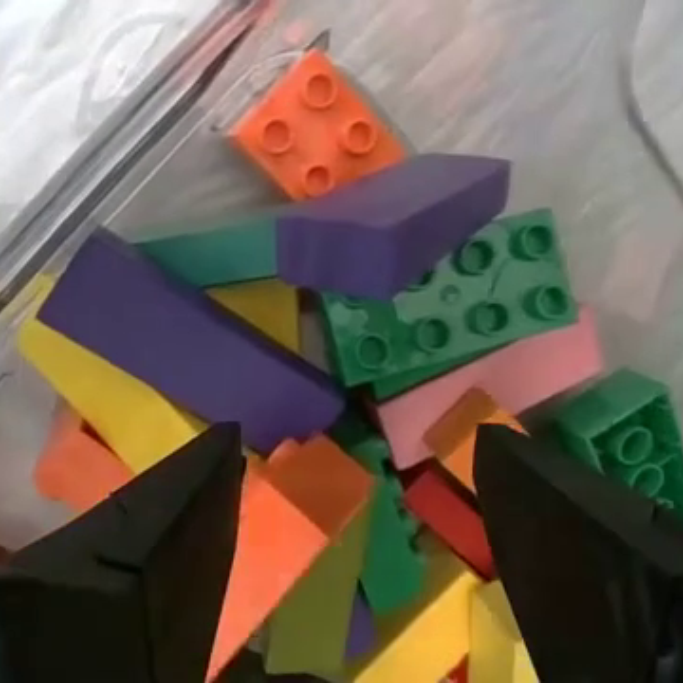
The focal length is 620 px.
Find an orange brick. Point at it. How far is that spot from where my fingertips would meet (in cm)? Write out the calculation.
Where the fingertips would meet: at (341, 455), depth ≈ 11.0 cm
Orange brick: at (310, 133), depth ≈ 16.5 cm
Ahead = object depth − fingertip depth = 16.5 − 11.0 = 5.5 cm
Right of the fingertips ≈ -0.3 cm
Down from the fingertips ≈ -7.7 cm
Distance = √(ahead² + right² + down²) = √(5.5² + (-0.3)² + (-7.7)²) = 9.5 cm
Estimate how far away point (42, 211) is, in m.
0.18
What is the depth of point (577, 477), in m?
0.08
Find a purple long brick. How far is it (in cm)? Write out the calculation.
Pixel: (133, 313)
Edges: (67, 271), (312, 432)
Span in the image = √((312 − 67)² + (432 − 271)²) = 293 px
True span ≈ 7.4 cm
Depth = focal length × true span / span in the image = 620 × 7.4 / 293 = 15.7 cm
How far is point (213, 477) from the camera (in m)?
0.08
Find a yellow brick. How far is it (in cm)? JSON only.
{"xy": [260, 300], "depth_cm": 16.3}
